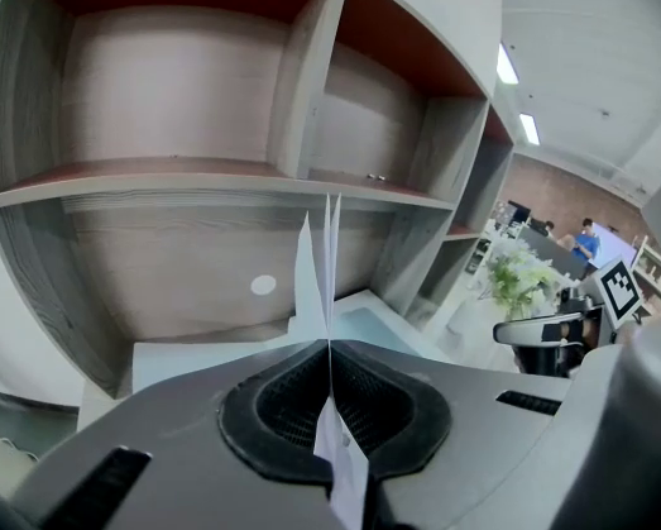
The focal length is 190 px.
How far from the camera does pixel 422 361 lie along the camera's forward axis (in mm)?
75

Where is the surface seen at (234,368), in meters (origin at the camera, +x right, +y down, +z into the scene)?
(-0.040, 0.044, 0.071)

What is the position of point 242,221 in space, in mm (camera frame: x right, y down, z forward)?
(-136, -65, 271)

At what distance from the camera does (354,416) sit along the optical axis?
0.273 feet

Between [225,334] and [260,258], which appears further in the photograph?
[225,334]

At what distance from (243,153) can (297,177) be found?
13.2 cm

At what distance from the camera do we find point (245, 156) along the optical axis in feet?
0.719

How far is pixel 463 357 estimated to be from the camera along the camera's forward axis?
452 millimetres

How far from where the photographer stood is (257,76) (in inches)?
6.54

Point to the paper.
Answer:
(307, 271)

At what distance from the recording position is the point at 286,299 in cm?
41.3

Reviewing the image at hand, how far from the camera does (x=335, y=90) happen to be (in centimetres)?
22.2

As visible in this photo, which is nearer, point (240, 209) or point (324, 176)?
point (324, 176)

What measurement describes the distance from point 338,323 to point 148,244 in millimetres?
414

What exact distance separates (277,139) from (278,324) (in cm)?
37.6

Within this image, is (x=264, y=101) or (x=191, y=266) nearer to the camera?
(x=264, y=101)

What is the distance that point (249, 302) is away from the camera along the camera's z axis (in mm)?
369

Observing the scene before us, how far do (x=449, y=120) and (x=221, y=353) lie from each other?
0.606 m
